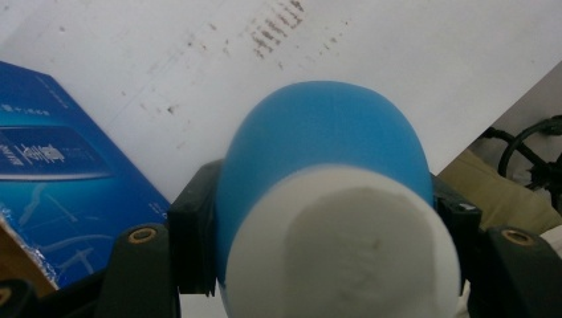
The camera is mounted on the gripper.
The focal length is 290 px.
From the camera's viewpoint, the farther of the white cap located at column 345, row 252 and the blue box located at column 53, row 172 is the blue box.
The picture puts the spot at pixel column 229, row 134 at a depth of 32cm.
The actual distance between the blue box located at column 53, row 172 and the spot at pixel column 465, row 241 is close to 27cm.
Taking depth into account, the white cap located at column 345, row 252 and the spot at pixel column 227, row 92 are 29cm apart.
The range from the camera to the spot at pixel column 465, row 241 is 7cm.
